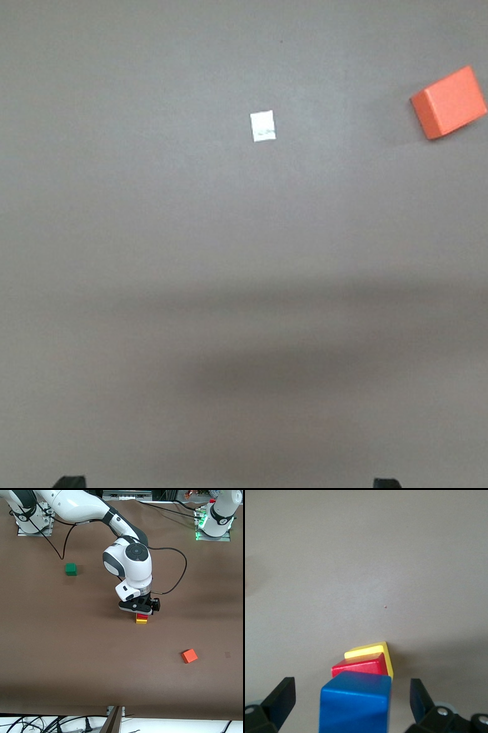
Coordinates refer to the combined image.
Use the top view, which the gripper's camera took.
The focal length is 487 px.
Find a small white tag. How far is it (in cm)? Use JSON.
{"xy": [260, 127], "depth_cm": 52.8}
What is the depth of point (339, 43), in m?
0.51
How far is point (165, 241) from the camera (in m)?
0.56
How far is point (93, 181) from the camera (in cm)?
54.4
